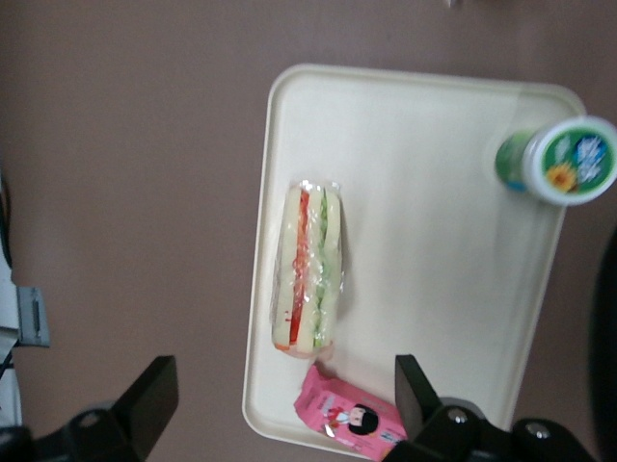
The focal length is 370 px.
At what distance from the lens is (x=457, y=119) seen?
1.054ft

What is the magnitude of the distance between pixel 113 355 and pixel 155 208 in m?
0.185

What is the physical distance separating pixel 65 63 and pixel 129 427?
396mm

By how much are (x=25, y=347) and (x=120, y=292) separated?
0.506 feet

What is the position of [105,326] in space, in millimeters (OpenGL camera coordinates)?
(-235, -108, -417)

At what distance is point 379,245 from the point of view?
353 mm

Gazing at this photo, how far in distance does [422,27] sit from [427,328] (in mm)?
273

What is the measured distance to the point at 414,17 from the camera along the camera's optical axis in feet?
1.025

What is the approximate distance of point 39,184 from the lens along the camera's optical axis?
0.396 meters

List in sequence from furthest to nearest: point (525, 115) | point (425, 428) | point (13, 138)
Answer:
1. point (13, 138)
2. point (525, 115)
3. point (425, 428)

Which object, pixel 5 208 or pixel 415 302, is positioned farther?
pixel 5 208

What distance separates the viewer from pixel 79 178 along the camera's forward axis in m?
0.387

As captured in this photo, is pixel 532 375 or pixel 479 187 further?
pixel 532 375

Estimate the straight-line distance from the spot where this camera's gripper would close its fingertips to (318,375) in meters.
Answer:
0.240

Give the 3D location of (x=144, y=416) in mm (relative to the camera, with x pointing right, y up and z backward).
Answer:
(-51, -56, -111)

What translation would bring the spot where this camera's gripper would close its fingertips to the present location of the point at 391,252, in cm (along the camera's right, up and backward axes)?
(8.4, 3.3, -19.7)

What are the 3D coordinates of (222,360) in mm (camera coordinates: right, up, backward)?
(-99, -141, -403)

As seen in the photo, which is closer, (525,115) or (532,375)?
(525,115)

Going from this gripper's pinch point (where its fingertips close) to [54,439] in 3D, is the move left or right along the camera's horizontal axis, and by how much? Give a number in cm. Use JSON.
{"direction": "left", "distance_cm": 5.8}

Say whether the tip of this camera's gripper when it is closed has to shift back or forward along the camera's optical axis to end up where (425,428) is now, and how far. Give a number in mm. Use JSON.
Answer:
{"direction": "back", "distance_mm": 64}

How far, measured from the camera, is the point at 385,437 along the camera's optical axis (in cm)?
34.9

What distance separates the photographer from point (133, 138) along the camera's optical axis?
0.370m

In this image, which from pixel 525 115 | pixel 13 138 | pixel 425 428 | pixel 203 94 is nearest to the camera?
pixel 425 428

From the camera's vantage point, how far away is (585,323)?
1.109 ft

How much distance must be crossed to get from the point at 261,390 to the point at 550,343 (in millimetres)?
293

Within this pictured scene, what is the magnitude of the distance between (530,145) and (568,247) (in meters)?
0.133

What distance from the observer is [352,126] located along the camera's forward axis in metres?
0.335
